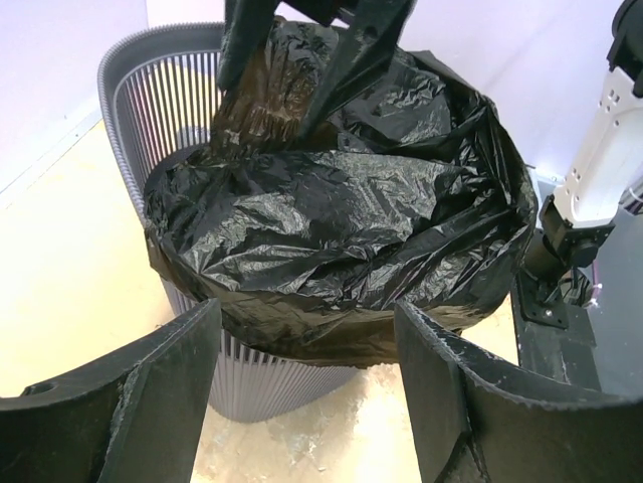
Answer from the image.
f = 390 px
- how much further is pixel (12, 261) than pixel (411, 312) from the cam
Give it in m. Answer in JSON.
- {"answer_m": 0.327}
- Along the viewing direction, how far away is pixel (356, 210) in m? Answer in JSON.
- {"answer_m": 0.205}
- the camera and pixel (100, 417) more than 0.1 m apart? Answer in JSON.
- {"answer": false}
